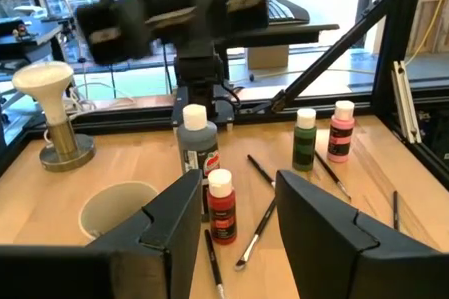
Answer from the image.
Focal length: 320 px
1. For my lab report, what is the width of the red-labelled bottle near x=221, y=194?
A. 2.9 centimeters
B. 26.1 centimeters
C. 6.1 centimeters
D. 12.6 centimeters
A. 2.9 centimeters
2. What's the depth to the red-labelled bottle near x=221, y=194?
A. 76.1 centimeters
B. 36.6 centimeters
B. 36.6 centimeters
